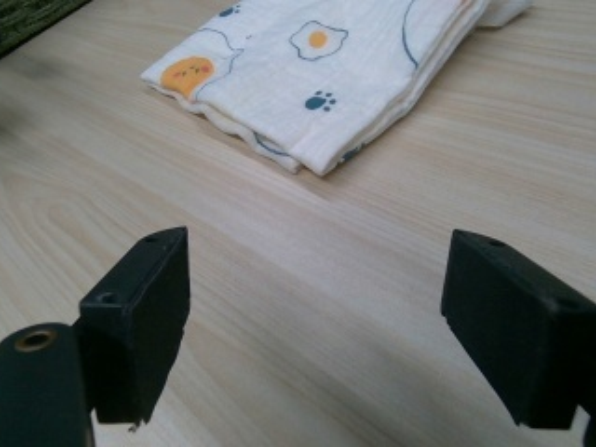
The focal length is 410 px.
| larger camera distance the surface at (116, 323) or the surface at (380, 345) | The surface at (380, 345). |
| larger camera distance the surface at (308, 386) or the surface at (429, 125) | The surface at (429, 125). |
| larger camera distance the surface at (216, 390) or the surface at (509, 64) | The surface at (509, 64). |
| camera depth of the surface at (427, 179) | 6.5 inches. |
